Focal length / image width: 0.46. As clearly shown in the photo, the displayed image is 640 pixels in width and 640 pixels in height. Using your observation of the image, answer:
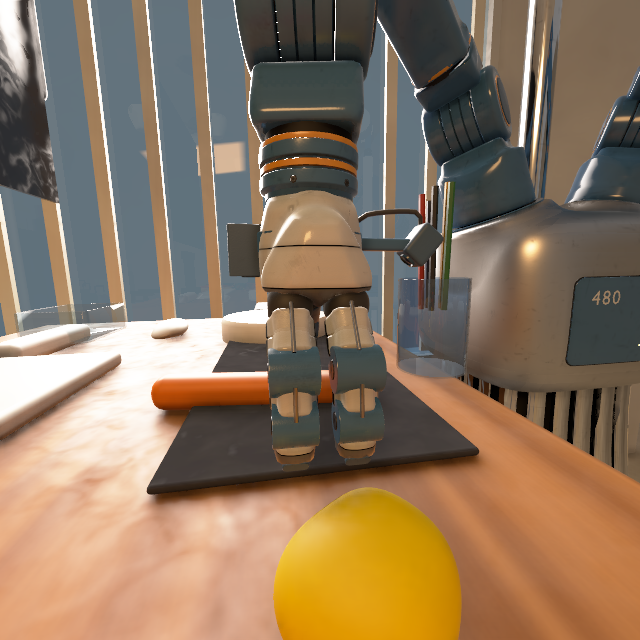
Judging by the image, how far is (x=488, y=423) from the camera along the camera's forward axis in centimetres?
27.1

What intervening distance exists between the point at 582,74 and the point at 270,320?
1.66m

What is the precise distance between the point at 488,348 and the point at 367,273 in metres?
0.42

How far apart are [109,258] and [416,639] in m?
1.12

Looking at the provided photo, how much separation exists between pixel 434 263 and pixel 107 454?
37.8cm

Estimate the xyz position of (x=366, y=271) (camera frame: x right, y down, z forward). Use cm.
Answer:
(2.4, -2.5, 16.3)

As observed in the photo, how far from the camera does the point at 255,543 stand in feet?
0.51

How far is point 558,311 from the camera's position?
1.450ft

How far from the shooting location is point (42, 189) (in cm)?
56.2

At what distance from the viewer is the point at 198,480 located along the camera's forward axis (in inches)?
7.55

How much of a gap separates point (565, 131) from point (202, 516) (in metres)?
1.62

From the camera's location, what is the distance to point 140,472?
0.21 m

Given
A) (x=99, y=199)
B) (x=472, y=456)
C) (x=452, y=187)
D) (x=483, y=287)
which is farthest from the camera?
(x=99, y=199)

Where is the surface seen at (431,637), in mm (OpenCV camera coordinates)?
(29, 84, 83)

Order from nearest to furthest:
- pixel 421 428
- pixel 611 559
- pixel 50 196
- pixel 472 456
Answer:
1. pixel 611 559
2. pixel 472 456
3. pixel 421 428
4. pixel 50 196

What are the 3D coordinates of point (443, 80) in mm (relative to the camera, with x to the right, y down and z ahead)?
(177, -343, 448)

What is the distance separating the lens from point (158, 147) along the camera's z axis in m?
0.93

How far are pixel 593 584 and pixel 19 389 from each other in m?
0.45

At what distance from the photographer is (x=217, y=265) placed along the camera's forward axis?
3.289ft

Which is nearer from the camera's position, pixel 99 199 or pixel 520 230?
pixel 520 230

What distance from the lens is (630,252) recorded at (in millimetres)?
444

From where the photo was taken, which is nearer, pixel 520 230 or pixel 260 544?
pixel 260 544

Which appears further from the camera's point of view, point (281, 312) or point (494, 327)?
point (494, 327)
